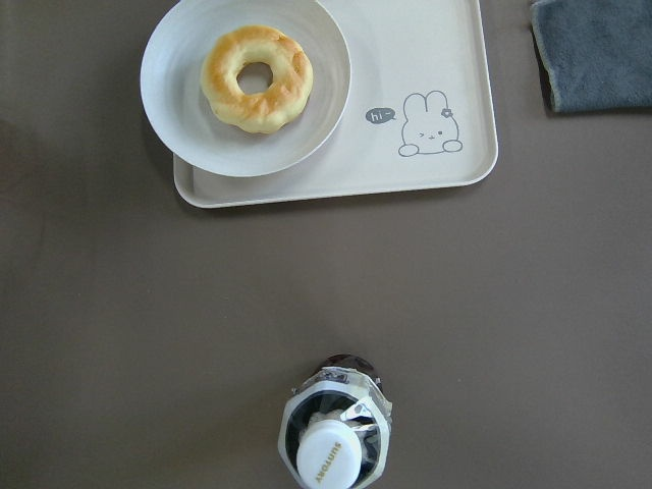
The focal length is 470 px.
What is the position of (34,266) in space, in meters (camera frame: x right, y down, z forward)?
(-0.292, 0.023, 0.469)

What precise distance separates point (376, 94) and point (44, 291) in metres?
0.380

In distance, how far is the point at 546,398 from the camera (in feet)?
1.343

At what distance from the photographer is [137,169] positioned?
0.473 metres

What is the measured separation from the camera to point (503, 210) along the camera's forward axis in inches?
17.14

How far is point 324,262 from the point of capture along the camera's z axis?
444 millimetres

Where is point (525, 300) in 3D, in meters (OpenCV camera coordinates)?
(0.177, 0.051, 0.423)

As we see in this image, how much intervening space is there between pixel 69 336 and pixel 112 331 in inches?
1.71

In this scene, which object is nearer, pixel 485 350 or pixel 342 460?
pixel 342 460

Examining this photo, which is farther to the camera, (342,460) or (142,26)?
(142,26)

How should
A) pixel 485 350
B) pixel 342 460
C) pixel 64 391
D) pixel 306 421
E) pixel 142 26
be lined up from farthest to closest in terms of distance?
pixel 142 26 > pixel 64 391 > pixel 485 350 > pixel 306 421 > pixel 342 460

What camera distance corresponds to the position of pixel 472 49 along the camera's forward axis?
0.458 metres

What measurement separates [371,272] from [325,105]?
0.168 m

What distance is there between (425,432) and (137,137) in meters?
0.397

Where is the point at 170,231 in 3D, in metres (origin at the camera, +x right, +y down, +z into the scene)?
(-0.153, -0.011, 0.461)

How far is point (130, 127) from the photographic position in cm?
48.0

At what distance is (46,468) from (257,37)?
17.72 inches

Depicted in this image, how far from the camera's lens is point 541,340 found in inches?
16.40

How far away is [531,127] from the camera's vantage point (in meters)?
0.444

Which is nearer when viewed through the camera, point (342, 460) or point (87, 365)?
point (342, 460)

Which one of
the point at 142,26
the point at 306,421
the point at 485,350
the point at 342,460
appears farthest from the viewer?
the point at 142,26

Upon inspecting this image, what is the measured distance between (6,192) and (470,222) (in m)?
0.465

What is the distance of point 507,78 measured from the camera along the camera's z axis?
453mm
